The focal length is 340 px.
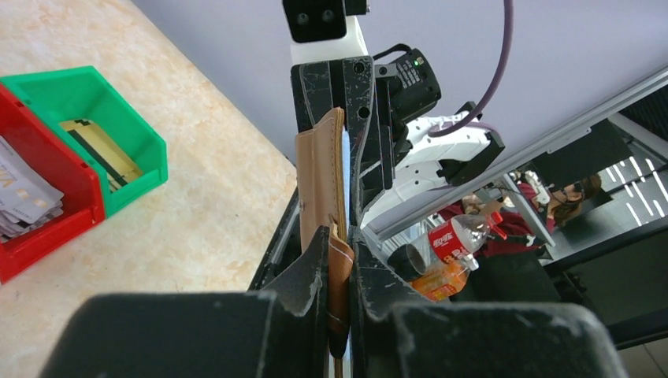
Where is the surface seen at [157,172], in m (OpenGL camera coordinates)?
(-0.271, 0.025, -0.504)

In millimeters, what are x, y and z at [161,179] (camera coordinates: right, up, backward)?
(-271, 15, -514)

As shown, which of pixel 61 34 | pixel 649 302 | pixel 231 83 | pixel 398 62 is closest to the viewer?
pixel 398 62

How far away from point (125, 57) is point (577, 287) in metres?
5.251

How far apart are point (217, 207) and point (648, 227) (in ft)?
16.536

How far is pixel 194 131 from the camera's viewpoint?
676mm

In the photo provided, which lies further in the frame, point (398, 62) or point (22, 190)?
point (22, 190)

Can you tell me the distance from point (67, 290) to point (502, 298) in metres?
2.877

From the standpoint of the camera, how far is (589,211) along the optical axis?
4491mm

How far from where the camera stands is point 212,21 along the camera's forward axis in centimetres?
80.5

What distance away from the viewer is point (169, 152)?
0.602 m

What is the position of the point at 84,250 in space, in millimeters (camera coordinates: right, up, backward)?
(-315, -75, -416)

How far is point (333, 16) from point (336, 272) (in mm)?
200

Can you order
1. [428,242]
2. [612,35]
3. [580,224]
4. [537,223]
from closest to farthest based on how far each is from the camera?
[612,35], [428,242], [537,223], [580,224]

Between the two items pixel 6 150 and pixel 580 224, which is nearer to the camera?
pixel 6 150

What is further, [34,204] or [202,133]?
[202,133]

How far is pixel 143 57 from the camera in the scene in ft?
2.223

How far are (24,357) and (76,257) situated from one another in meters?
0.112

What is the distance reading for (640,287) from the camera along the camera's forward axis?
3802 millimetres

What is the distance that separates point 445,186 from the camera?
597 mm

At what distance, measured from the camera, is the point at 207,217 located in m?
0.589

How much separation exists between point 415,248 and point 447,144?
0.606 m

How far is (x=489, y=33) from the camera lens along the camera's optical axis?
2.403 feet
